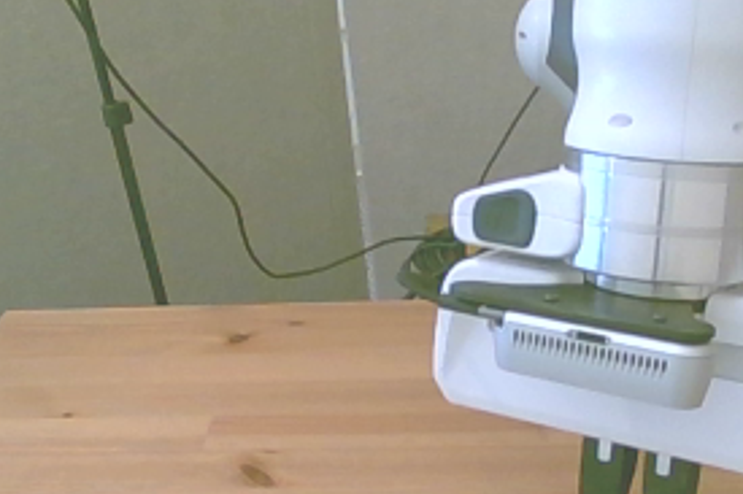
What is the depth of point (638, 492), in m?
0.47
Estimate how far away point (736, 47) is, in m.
0.39
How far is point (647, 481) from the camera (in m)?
0.47
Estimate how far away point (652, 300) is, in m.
0.43
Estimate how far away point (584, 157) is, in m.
0.42
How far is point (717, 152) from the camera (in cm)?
39.7
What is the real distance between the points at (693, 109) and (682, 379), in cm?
11.1
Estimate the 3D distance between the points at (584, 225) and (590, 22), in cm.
7.6
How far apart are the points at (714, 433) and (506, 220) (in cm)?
12.4
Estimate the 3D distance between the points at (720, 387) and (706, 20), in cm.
14.3
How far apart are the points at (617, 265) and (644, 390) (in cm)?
6.2
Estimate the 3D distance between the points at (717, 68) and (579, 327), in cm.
12.5
